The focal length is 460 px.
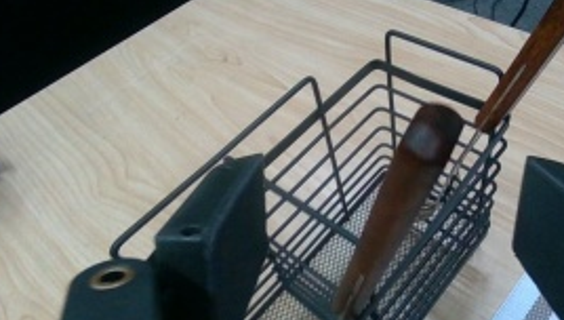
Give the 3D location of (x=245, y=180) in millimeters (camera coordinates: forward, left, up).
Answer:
(89, 7, -4)

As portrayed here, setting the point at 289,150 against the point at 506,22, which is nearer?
the point at 289,150

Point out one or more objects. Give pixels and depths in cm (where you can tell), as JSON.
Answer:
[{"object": "upright handle", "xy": [396, 201], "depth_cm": 9.5}, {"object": "rack", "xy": [323, 192]}]

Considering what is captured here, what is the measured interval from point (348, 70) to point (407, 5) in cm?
12.4

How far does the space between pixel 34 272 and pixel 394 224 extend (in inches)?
13.80

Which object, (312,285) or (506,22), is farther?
(506,22)

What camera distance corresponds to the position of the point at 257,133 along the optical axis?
0.42 m

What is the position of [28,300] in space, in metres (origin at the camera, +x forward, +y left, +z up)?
(0.357, 0.181, -0.102)

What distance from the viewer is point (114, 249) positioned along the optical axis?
0.563 ft

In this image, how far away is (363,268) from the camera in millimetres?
125

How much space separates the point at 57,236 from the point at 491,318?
33.2 cm

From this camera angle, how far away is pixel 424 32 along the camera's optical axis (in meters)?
0.46

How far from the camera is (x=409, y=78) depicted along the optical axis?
230 millimetres

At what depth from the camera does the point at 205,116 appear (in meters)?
0.45

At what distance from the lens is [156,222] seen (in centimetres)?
37.5

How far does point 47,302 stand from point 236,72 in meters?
0.26

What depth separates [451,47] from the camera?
1.421 feet

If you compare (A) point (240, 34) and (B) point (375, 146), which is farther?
(A) point (240, 34)
